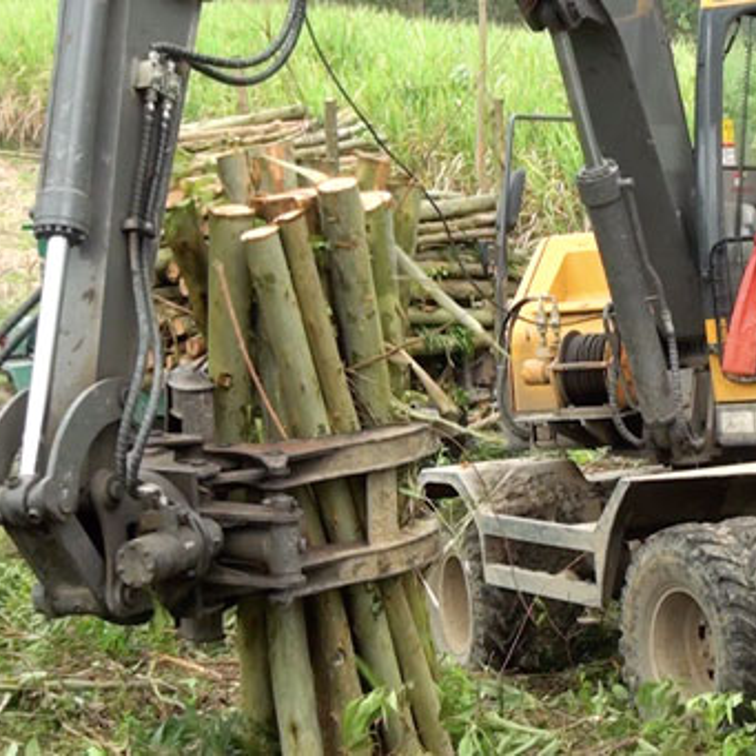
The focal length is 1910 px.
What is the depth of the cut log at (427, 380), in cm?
672.3
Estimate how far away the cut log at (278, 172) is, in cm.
606.2
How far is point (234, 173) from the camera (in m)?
5.82
